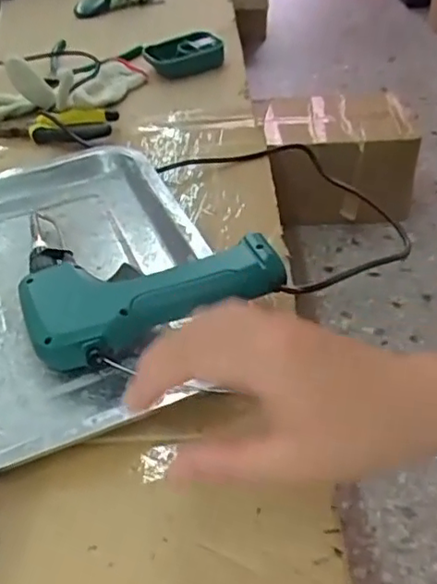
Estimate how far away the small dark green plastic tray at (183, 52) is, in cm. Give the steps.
Endpoints: (151, 65), (224, 43)
Real size ≈ 9.1 cm
Size in the image = √((224 - 151)² + (65 - 43)²) = 76 px
Focal length ≈ 610 px
Depth = focal length × real size / size in the image = 610 × 9.1 / 76 = 73.0 cm
